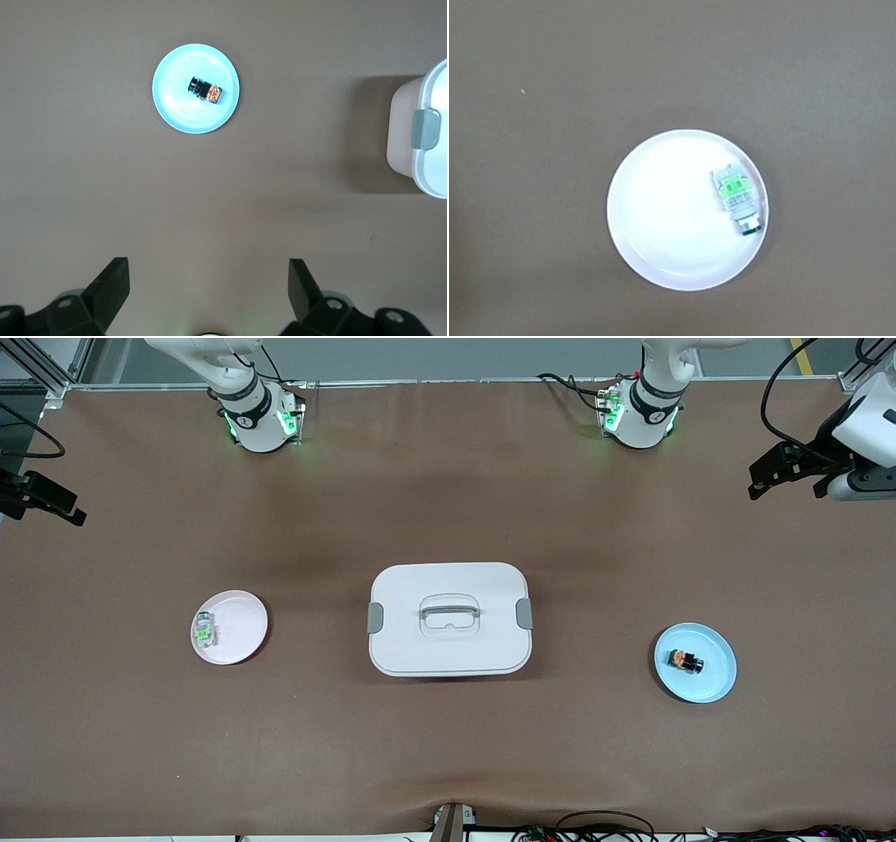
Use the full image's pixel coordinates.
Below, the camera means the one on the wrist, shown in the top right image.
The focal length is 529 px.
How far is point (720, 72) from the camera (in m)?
0.599
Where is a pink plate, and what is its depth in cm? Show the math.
Location: (659, 213)
Opposite edges: (606, 211), (768, 211)
Apparent span = 768 - 606 = 162 px
Physical span ≈ 18.5 cm
Distance from the camera = focal length × physical span / apparent span = 529 × 18.5 / 162 = 60.4 cm
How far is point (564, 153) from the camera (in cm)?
61.4
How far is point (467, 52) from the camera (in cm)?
60.0
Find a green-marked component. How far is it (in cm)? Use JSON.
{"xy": [738, 197], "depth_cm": 58.6}
